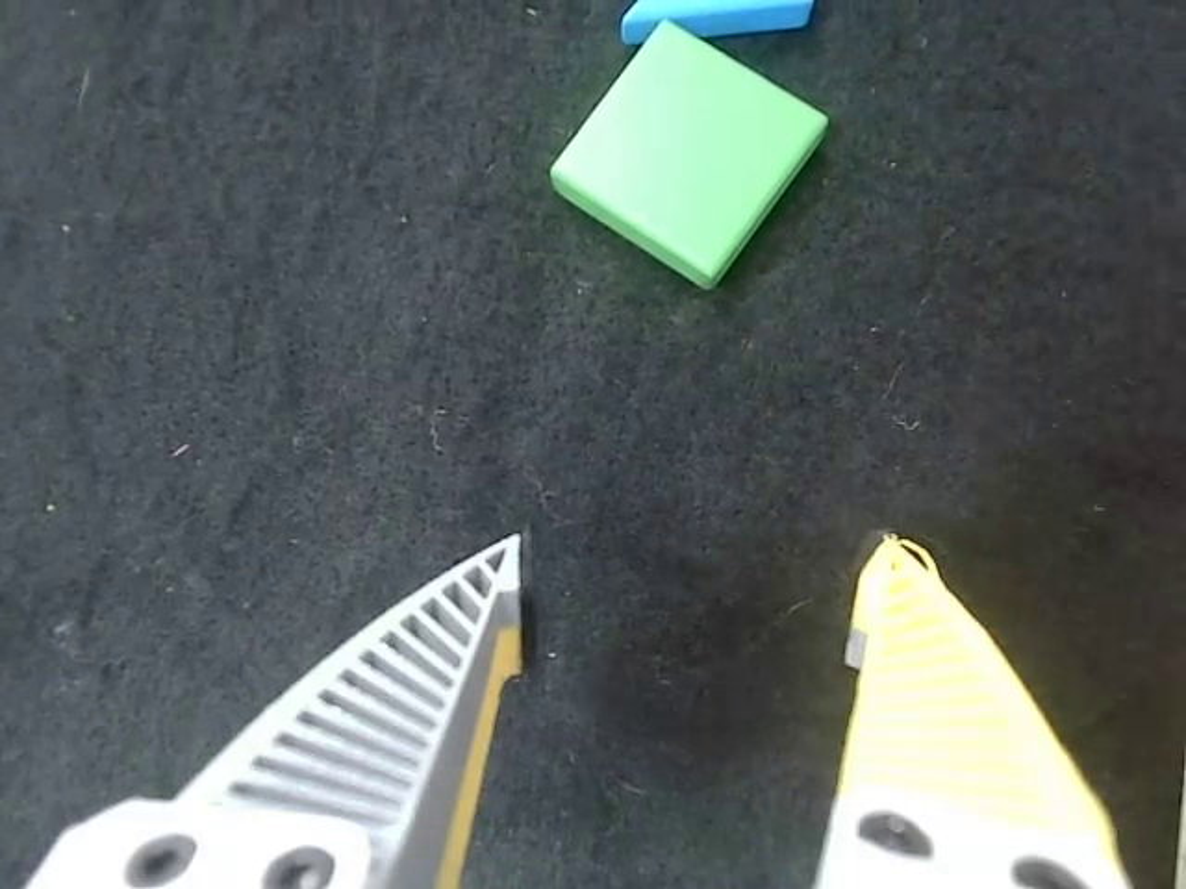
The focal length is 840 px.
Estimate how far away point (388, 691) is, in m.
0.097
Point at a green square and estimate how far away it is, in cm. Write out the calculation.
Pixel: (690, 150)
Edge pixels: (625, 238), (748, 68)
Apparent size = √((748 - 625)² + (238 - 68)²) = 210 px
Physical size ≈ 3.6 cm
Distance = focal length · physical size / apparent size = 840 · 3.6 / 210 = 14.4 cm
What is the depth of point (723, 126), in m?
0.148
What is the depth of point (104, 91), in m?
0.173
